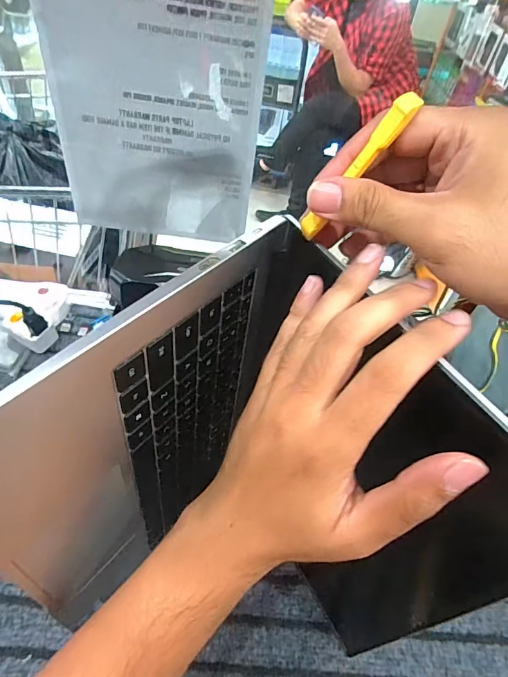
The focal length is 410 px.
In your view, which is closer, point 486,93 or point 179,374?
point 179,374

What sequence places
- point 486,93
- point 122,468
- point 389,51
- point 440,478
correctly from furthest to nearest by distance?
point 389,51
point 486,93
point 122,468
point 440,478

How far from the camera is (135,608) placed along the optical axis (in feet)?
0.73

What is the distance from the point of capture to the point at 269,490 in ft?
0.65

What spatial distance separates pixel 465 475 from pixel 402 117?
0.15 m

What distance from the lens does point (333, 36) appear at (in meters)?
1.68

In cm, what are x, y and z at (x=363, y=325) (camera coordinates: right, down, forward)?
(4.7, -0.6, 17.9)

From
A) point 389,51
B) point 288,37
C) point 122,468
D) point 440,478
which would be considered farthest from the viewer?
point 288,37

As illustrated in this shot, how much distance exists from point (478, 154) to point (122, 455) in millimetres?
229

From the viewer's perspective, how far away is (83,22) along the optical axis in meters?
0.38

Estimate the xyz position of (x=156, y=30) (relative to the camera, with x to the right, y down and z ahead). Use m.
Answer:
(-0.090, -0.283, 0.378)

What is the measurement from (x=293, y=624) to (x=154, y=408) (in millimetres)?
283

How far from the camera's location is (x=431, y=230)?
17.7cm

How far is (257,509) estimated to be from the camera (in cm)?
20.3

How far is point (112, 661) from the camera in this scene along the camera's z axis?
0.22 metres

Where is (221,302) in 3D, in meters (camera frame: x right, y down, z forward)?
(-0.018, -0.021, 0.233)

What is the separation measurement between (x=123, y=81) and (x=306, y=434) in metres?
0.41

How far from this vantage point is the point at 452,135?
17.8 cm

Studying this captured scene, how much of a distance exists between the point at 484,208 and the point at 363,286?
0.06 meters

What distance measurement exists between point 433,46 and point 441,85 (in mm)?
228

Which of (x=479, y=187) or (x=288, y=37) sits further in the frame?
(x=288, y=37)

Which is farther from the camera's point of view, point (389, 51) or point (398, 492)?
point (389, 51)

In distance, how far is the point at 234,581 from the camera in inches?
8.33
